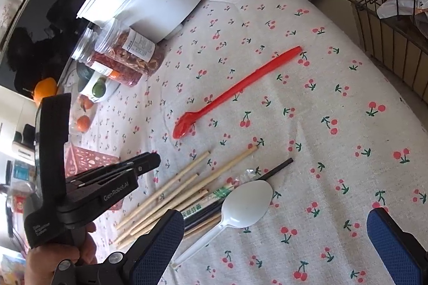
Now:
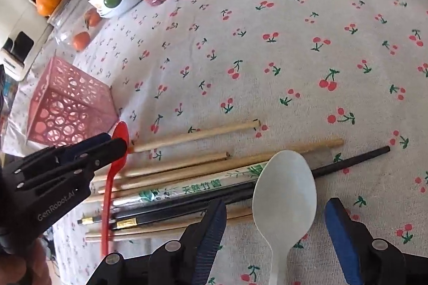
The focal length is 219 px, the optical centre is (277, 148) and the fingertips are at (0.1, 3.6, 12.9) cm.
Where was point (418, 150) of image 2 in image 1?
[310, 149]
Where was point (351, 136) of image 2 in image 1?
[264, 154]
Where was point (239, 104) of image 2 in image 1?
[199, 152]
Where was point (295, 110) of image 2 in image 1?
[229, 147]
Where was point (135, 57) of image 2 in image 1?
[130, 132]
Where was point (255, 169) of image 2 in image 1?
[217, 193]
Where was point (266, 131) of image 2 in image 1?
[216, 165]
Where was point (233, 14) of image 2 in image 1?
[184, 86]
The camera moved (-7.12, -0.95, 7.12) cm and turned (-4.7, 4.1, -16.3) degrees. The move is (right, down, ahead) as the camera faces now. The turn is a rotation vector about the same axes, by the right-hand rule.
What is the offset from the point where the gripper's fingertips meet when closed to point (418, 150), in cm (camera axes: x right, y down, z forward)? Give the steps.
In image 1: (310, 149)
Lens distortion: too large to triangulate
Estimated depth ≈ 11.4 cm
Right of the camera ≈ 8.6 cm
Down from the camera ≈ 0.1 cm
Offset = (right, down, depth) − fingertips = (8.6, 0.1, 11.4) − (0.1, 3.6, 12.9) = (8.5, -3.5, -1.5) cm
Would the fingertips close on that exact spot? no
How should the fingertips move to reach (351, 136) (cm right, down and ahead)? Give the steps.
In image 1: (264, 154)
Lens distortion: small
Corrected for the turn = (264, 154) rotated by (4.7, -4.1, 16.3) degrees = (250, 130)
Disparity in x = 250 − 351 = -101 px
Pixels from centre = 250 − 277 = -27 px
Depth = (focal length × move right − pixels from centre × move ahead) ÷ disparity = (219 × (-7.12) − (-27) × 7.12) ÷ (-101) = (-1559.28 − (-192.24)) ÷ (-101) = -1367.04 ÷ (-101) = 13.5 cm
Right of the camera ≈ 4.8 cm
Down from the camera ≈ -0.7 cm
Offset = (right, down, depth) − fingertips = (4.8, -0.7, 13.5) − (0.1, 3.6, 12.9) = (4.7, -4.3, 0.6) cm
Would the fingertips close on that exact spot? no
